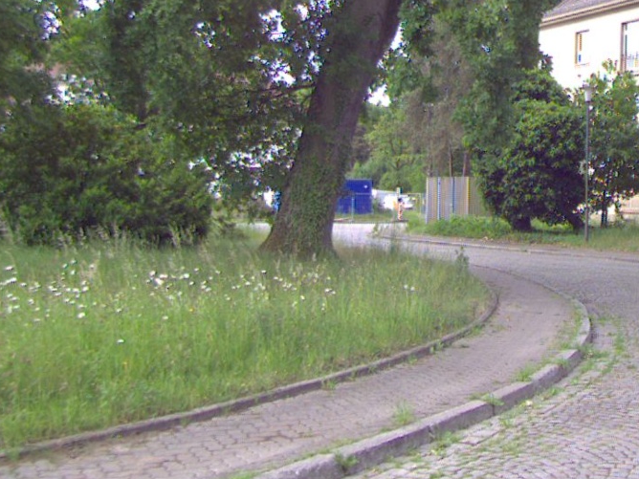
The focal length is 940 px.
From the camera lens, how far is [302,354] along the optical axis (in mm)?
8031

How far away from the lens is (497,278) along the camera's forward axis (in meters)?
17.0

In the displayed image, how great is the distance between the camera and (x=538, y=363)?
873 centimetres

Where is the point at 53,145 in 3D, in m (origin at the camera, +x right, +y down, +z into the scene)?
(-6.49, -2.26, 24.29)

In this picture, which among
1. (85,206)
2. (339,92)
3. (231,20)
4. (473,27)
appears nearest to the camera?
(473,27)

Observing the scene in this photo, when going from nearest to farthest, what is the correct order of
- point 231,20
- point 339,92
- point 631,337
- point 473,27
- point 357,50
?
1. point 631,337
2. point 473,27
3. point 357,50
4. point 339,92
5. point 231,20

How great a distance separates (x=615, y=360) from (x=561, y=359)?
600 millimetres

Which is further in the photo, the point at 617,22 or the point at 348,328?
the point at 617,22

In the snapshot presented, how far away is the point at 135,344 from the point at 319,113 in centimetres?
1122

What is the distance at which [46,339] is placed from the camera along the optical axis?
280 inches

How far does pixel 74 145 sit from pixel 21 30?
291 cm

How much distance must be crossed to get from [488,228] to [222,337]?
99.0 feet

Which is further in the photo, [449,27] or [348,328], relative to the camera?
[449,27]

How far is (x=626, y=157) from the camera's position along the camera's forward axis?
35943 millimetres

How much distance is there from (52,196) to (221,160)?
462 cm

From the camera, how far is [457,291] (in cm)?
1354

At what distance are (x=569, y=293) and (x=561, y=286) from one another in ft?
4.82

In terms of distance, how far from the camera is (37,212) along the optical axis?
902 inches

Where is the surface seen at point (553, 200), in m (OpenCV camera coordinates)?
(9.09, -1.44, 35.66)

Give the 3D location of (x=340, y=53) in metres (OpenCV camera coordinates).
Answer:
(0.39, -3.23, 16.91)

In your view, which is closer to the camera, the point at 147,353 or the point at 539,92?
the point at 147,353

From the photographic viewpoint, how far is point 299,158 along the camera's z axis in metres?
18.2

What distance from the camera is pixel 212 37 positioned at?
1878cm
